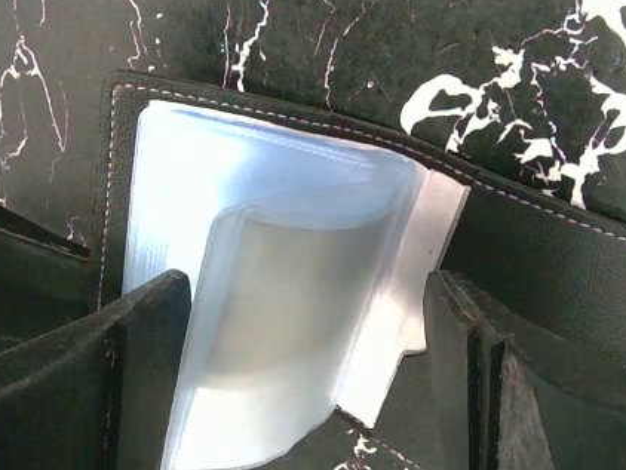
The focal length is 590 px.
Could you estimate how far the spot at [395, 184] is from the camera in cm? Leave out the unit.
15.2
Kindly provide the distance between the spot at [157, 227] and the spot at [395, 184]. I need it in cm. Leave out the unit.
6.4
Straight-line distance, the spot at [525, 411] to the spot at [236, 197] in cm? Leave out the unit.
9.3
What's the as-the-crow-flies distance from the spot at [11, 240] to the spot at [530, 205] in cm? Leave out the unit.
14.1
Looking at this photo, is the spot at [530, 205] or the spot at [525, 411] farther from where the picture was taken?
spot at [530, 205]
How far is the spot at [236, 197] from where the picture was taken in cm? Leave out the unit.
14.9
